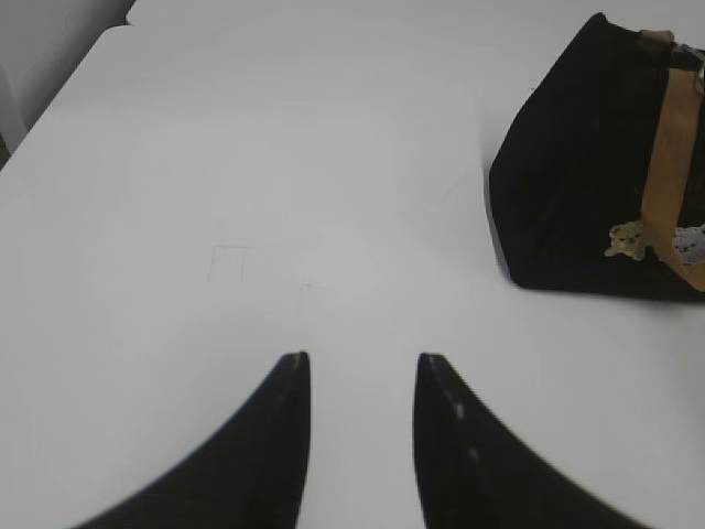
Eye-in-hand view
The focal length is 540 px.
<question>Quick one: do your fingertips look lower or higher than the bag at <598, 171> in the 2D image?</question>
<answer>lower</answer>
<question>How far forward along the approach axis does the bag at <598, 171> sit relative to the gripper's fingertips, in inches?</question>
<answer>11in</answer>
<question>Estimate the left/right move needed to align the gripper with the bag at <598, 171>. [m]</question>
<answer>right by 0.17m</answer>
